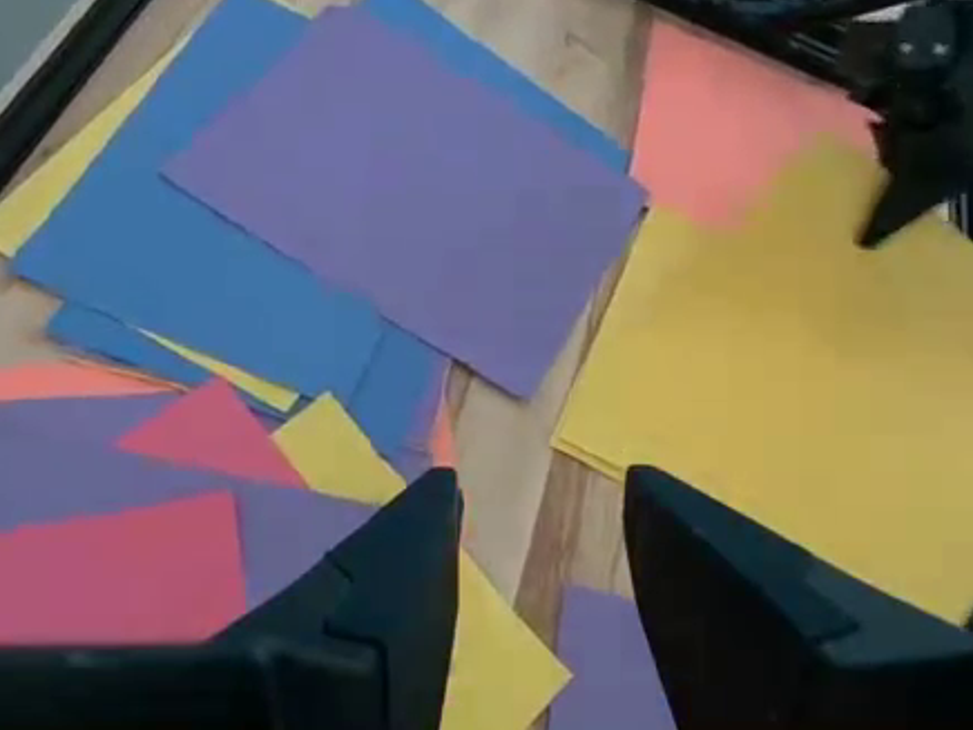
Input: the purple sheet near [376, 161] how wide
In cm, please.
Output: approx. 30.2 centimetres
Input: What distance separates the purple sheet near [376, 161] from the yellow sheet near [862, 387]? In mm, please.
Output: approx. 416 millimetres
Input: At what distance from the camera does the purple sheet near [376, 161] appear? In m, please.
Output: approx. 0.550 metres
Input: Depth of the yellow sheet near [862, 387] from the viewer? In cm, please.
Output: approx. 56.3 centimetres
